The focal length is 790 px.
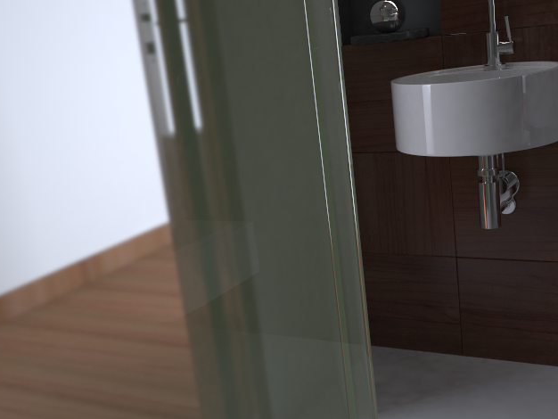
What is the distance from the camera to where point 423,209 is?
7.65ft

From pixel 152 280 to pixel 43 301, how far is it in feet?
0.29

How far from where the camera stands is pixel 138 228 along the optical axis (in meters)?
0.49

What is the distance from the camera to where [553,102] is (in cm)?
180

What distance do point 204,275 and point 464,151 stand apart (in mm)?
1346

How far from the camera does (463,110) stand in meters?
1.77

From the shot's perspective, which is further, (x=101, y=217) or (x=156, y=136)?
(x=156, y=136)

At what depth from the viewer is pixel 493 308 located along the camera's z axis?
90.5 inches

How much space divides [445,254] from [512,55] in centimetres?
60

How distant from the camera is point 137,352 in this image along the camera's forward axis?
1.60 feet

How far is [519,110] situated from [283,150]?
1.26 metres

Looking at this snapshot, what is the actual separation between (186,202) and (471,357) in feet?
6.59

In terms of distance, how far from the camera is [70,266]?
44 centimetres

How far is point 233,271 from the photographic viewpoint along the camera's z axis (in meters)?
0.58

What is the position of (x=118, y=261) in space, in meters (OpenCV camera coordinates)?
(-0.10, 0.03, 0.47)

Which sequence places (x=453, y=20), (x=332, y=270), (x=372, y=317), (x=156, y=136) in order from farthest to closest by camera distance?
(x=372, y=317) > (x=453, y=20) > (x=332, y=270) > (x=156, y=136)

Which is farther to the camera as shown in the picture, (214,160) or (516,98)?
(516,98)

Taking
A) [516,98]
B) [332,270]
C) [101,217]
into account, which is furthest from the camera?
[516,98]

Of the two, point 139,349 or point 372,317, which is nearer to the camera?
point 139,349

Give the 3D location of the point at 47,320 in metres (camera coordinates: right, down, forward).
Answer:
(-0.12, 0.06, 0.43)

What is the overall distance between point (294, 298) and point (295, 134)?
135mm

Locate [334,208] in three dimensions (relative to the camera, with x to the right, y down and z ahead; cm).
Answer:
(5, 0, 71)

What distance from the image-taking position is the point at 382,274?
2.46 m
